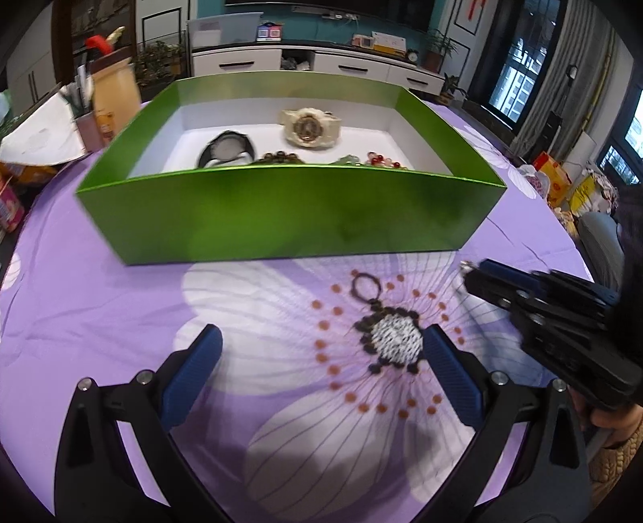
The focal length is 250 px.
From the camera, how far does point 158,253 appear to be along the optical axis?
0.449ft

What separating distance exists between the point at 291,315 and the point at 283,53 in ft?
6.120

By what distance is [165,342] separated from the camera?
11.8cm

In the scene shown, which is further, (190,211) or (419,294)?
(419,294)

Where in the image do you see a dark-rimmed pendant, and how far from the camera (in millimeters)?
[392, 342], 140 millimeters

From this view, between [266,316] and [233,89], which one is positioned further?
[233,89]

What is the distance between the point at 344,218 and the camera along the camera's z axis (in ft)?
0.456

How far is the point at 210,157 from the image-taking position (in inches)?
7.91

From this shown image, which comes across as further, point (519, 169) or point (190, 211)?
point (519, 169)

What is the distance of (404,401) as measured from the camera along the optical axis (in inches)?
4.67

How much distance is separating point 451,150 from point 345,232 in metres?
0.135

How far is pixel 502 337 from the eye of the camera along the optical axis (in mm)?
148

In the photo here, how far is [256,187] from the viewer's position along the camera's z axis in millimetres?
110

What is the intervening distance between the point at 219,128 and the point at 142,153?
125mm

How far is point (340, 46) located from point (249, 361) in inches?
78.25

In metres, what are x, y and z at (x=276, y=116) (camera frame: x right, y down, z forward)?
(-0.055, -0.169, 0.264)

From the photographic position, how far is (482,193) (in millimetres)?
135

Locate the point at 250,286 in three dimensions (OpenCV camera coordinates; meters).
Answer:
(-0.045, 0.019, 0.149)
